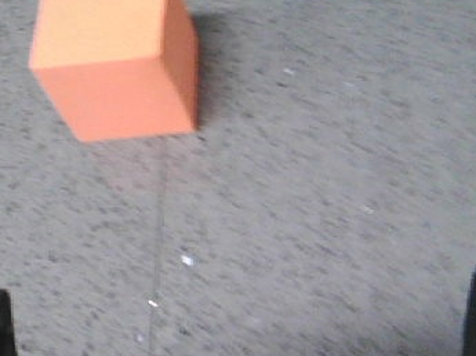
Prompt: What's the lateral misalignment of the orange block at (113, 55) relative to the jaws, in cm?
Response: Close to 5.3 centimetres left.

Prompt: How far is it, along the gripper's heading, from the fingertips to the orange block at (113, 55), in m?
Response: Approx. 0.187 metres.

